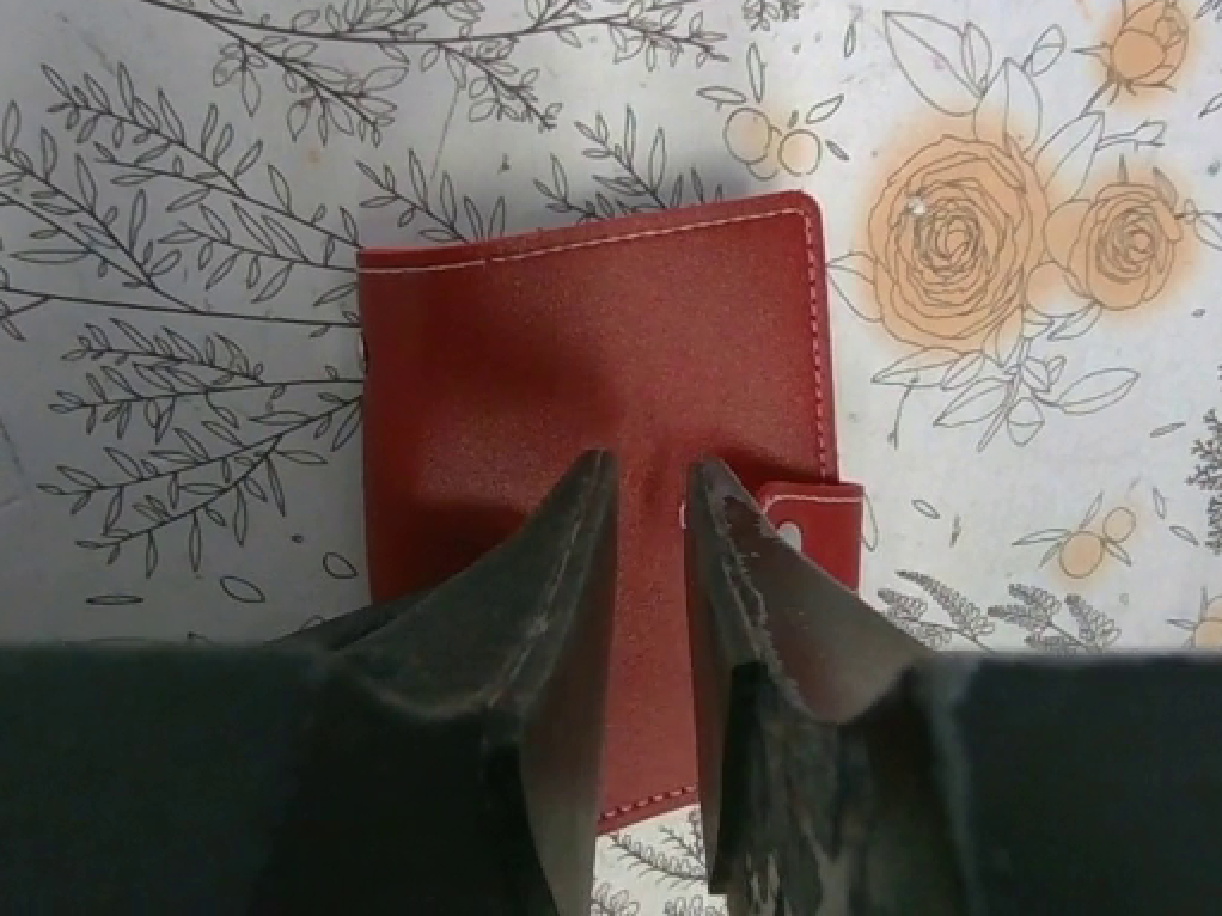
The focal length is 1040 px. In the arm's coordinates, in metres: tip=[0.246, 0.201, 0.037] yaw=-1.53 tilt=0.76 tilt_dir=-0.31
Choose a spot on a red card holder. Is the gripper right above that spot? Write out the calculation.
Red card holder: at (620, 336)
Where the gripper would land: (612, 445)
Offset right in the picture ~ 0.002 m
Offset up in the picture ~ 0.018 m
Picture right, in the arm's axes = (cos(yaw), sin(yaw)) = (cos(-1.53), sin(-1.53)) = (0.041, -0.999)
Picture up, in the arm's axes = (-sin(yaw), cos(yaw)) = (0.999, 0.041)
Move = offset right * picture right + offset up * picture up = 0.002 * (0.041, -0.999) + 0.018 * (0.999, 0.041) = (0.018, -0.001) m
Goal = tip + move = (0.246, 0.201) + (0.018, -0.001) = (0.264, 0.200) m
Length of the move = sqrt(0.018**2 + (-0.001)**2) = 0.018 m
Lined up (within 0.02 m)? 0.018 < 0.02, so yes
